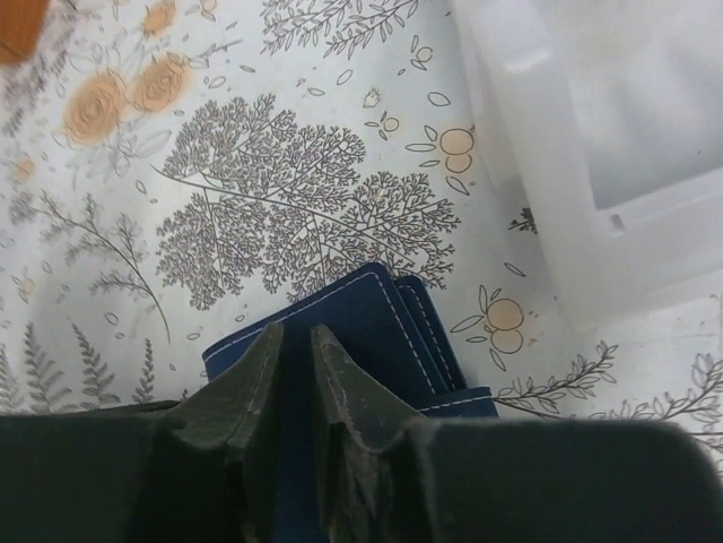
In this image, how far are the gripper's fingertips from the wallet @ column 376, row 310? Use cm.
2.6

